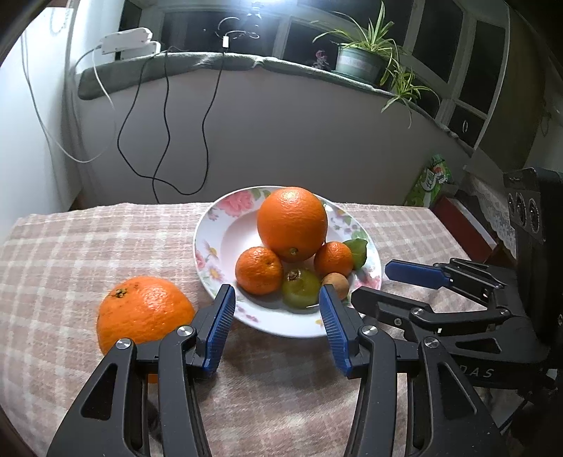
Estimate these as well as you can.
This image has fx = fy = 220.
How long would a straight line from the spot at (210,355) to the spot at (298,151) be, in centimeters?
55.7 centimeters
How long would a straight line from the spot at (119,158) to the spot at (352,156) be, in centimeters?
64.7 centimeters
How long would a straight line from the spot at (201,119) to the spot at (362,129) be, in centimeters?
43.7 centimeters
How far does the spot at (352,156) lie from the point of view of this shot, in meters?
0.606 meters
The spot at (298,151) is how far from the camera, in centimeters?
55.2 centimeters
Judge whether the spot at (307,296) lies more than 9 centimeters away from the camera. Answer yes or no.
yes
